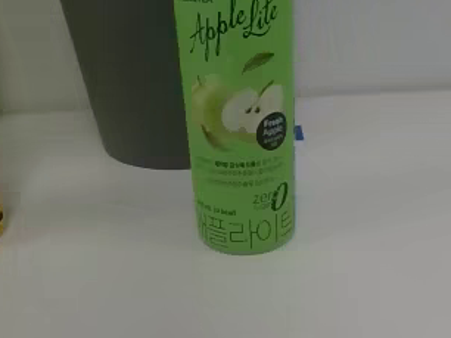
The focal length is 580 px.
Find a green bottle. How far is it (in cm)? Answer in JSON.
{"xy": [232, 0], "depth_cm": 27.7}
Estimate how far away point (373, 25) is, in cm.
59.2
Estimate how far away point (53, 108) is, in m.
0.61
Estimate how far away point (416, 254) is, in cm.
35.3
